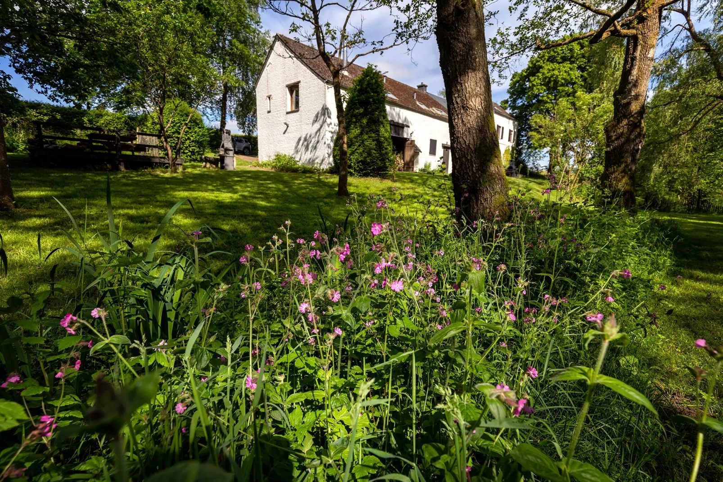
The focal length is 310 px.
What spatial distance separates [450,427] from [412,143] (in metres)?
21.4

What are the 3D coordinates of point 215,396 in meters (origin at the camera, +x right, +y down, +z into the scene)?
(-0.59, 0.63, 1.26)

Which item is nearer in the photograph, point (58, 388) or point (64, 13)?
point (58, 388)

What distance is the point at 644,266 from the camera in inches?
140

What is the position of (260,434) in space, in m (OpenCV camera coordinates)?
(-0.37, 0.71, 1.15)

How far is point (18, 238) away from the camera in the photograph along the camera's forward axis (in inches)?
153

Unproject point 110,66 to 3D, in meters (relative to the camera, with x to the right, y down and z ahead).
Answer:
(-4.61, -3.20, 5.73)

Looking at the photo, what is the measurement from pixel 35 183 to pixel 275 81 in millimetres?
14789

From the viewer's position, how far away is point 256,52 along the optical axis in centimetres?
2688

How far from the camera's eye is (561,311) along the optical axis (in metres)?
2.35

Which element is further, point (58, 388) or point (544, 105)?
point (544, 105)

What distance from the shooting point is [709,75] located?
299 inches

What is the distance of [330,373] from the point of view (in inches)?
50.9

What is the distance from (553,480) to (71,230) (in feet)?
19.3

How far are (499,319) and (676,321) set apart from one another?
2698 millimetres

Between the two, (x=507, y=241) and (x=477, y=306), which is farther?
(x=507, y=241)

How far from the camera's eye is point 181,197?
7.11m

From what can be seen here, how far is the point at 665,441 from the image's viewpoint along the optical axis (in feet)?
4.93

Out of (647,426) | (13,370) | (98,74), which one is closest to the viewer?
(13,370)

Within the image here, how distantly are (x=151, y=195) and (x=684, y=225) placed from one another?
46.7 feet

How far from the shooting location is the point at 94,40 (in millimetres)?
5332

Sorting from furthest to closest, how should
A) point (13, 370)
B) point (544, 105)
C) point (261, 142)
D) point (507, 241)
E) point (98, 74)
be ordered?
point (544, 105) → point (261, 142) → point (98, 74) → point (507, 241) → point (13, 370)

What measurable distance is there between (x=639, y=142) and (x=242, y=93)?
1225 inches
